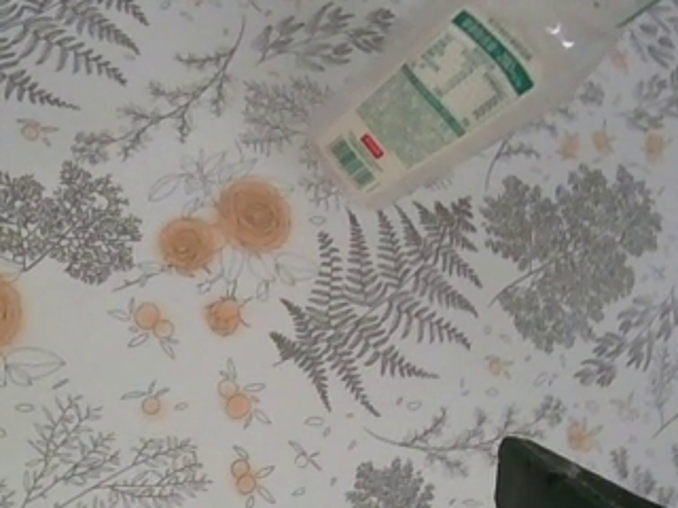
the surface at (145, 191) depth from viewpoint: 16 inches
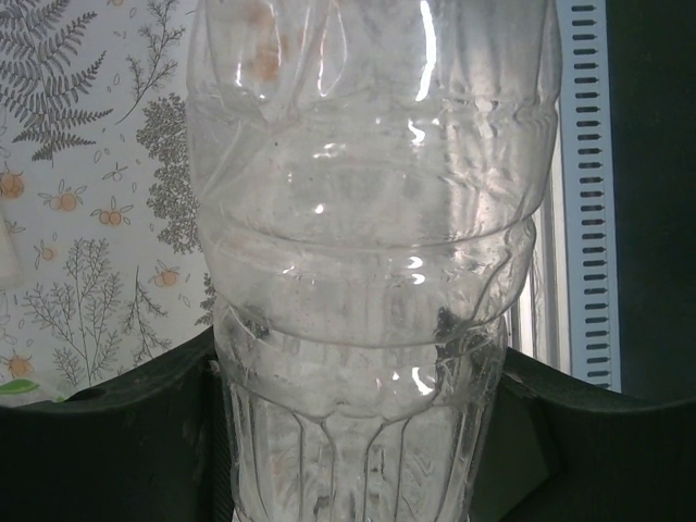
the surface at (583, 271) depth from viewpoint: 13 inches
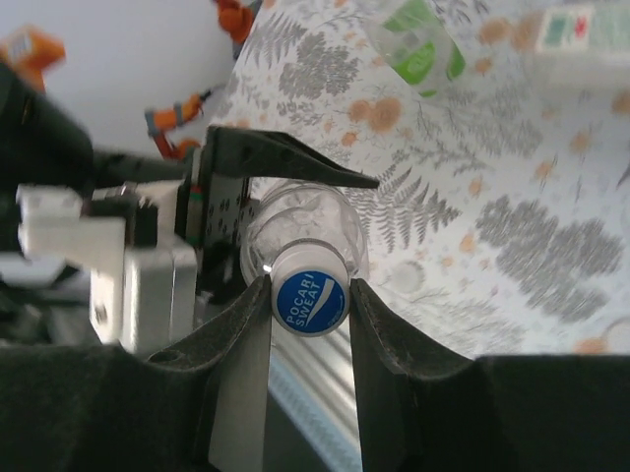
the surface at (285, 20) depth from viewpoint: 25 inches
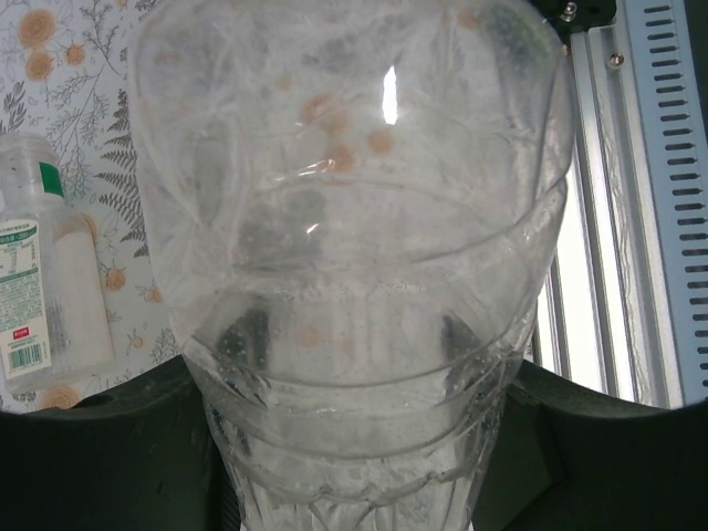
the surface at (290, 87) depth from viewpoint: 14 inches
